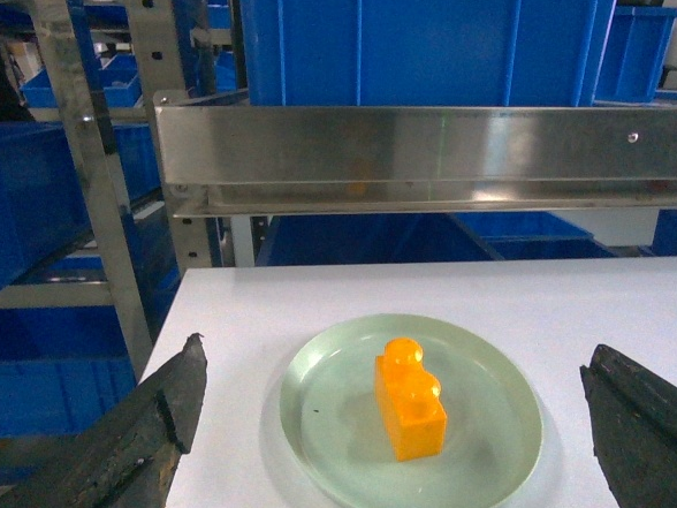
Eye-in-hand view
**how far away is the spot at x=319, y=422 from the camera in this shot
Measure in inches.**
12in

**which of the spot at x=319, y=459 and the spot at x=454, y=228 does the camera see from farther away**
the spot at x=454, y=228

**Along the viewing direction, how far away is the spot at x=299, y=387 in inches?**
13in

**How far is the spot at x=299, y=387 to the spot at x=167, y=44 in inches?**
15in

